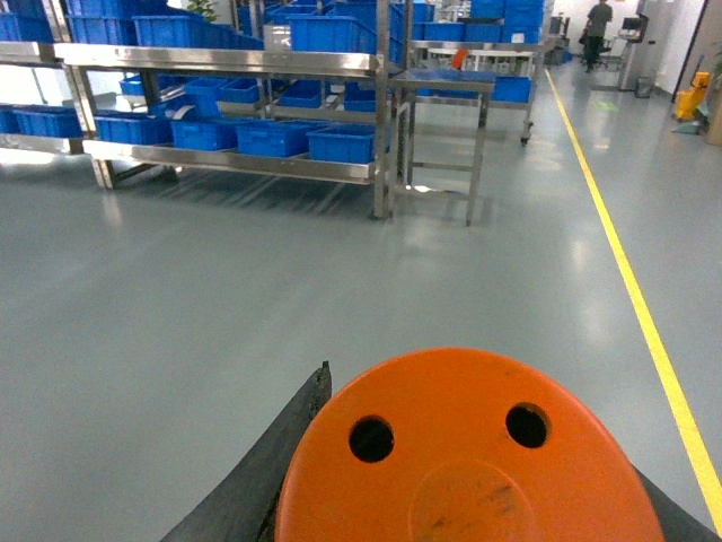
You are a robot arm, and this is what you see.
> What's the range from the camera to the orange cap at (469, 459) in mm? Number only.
73
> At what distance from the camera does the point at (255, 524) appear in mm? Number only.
70
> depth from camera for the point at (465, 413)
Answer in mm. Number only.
73
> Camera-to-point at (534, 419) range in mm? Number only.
73
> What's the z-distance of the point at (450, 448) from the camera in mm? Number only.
73
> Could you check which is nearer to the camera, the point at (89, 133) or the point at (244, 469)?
point at (244, 469)
